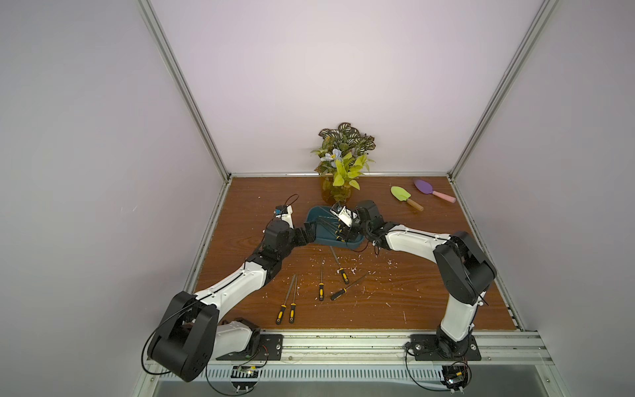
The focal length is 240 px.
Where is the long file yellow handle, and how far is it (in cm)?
(280, 318), 80.0 cm
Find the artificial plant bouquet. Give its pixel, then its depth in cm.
(344, 150), 105.8 cm
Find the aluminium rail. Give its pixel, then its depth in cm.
(344, 349), 76.4 cm
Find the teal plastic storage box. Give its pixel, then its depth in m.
(325, 224), 1.042 m
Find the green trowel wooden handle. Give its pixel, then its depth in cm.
(400, 193), 116.6 cm
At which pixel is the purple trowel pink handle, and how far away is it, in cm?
(421, 185), 118.9 cm
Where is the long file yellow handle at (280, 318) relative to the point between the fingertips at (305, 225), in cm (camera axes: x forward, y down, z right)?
-7.6, 29.9, -7.6
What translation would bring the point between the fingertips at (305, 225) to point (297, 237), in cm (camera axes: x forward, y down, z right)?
-9.8, 2.5, -1.7
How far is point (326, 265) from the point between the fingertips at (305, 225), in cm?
18.7
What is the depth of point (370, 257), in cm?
95.1
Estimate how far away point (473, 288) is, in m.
0.490
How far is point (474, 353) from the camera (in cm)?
74.0
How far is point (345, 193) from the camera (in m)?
1.104
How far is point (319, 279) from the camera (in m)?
0.894
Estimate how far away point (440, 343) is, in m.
0.664
